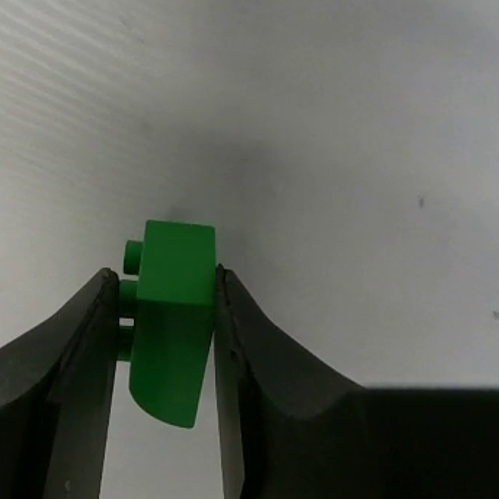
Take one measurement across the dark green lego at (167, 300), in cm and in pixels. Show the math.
True size ≈ 5.4 cm
Endpoints: (164, 420), (169, 222)
Size in the image = √((169 − 164)² + (420 − 222)²) = 198 px
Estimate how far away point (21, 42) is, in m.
0.148
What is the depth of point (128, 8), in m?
0.142
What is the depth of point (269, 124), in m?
0.155
